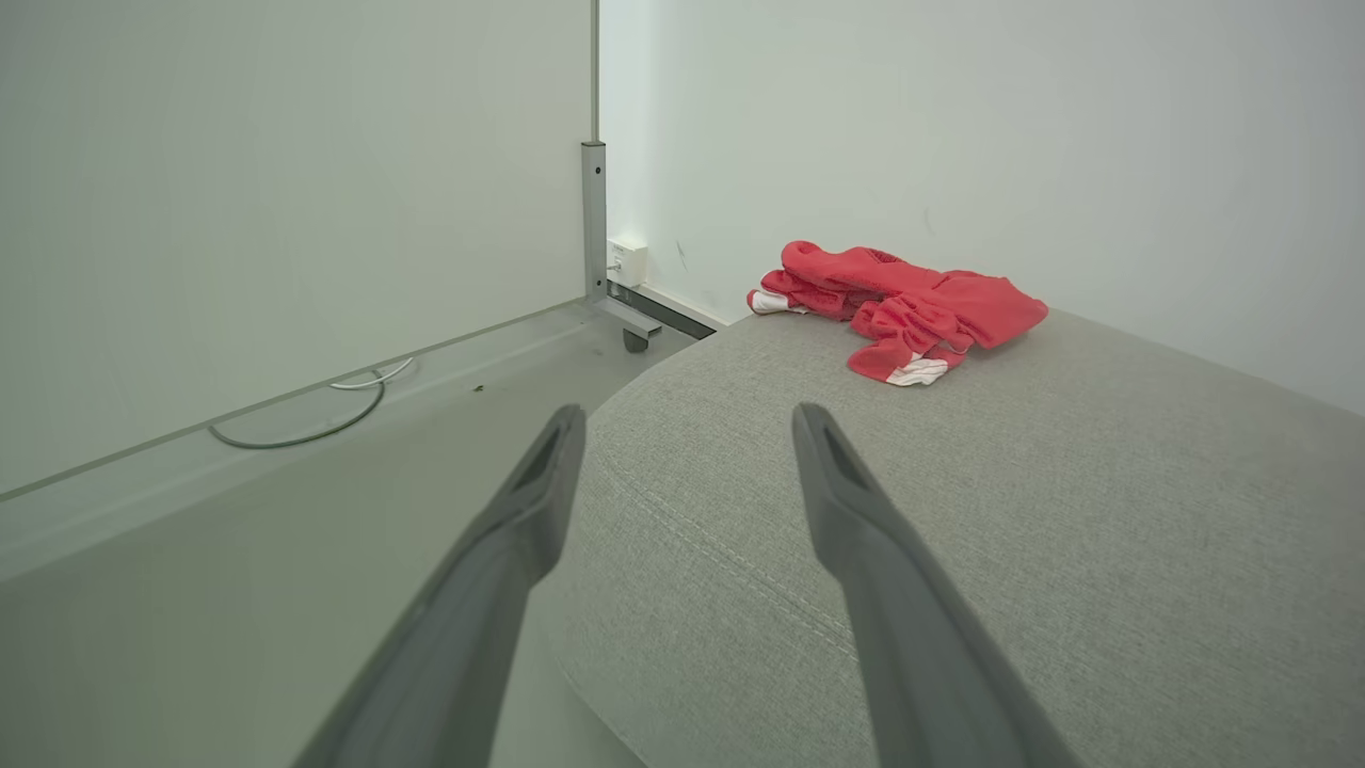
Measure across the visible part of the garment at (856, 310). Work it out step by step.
Real span ≈ 20.0 cm
Edge pixels: (761, 289), (1002, 343)
Apparent span = sqrt((1002 - 761)^2 + (343 - 289)^2) = 247 px
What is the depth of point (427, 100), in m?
0.688
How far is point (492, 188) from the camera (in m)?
0.807
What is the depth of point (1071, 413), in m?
0.335
